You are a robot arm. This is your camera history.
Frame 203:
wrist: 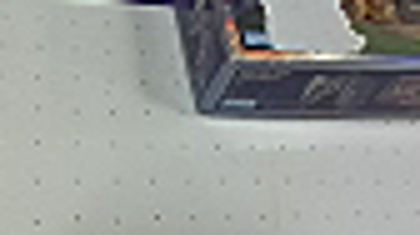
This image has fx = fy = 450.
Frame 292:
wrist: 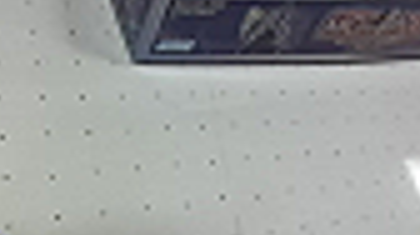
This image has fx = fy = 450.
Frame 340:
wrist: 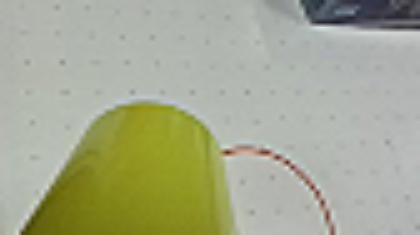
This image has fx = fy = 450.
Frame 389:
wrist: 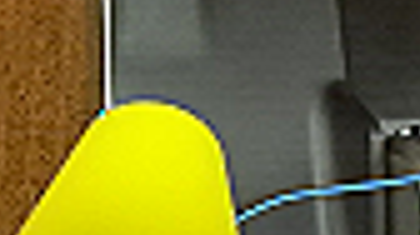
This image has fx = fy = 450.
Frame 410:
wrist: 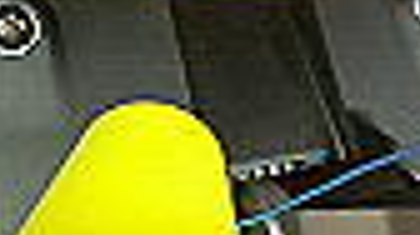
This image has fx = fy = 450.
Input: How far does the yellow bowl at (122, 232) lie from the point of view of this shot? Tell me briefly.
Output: 11.6 centimetres from the camera.
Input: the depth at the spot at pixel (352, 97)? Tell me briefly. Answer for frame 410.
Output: About 56.2 centimetres.
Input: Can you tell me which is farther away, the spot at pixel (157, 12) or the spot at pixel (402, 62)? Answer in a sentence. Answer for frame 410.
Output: The more distant is the spot at pixel (402, 62).
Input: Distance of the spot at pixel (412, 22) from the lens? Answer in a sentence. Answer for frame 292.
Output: The camera is 37.7 centimetres from the spot at pixel (412, 22).
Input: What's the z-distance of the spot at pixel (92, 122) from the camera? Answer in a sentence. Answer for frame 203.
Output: It's about 30.8 centimetres away.
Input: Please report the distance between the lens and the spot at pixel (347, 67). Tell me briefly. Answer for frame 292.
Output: About 39.2 centimetres.
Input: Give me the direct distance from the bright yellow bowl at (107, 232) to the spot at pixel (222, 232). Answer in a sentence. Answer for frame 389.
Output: They're about 3.4 centimetres apart.
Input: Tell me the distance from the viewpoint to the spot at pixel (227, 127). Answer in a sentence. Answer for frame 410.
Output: The spot at pixel (227, 127) sits about 51.5 centimetres away.
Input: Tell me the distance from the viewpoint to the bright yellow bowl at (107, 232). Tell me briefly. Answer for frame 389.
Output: Depth: 10.6 centimetres.
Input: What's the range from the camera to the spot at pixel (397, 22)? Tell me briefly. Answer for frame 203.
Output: Approximately 34.3 centimetres.
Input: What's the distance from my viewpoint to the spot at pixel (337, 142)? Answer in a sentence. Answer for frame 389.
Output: The depth is 41.7 centimetres.
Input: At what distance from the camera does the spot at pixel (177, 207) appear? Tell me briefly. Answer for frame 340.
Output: 12.9 centimetres.
